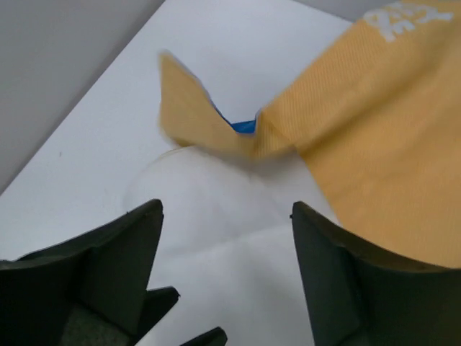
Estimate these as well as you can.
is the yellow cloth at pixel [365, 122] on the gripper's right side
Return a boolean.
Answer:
True
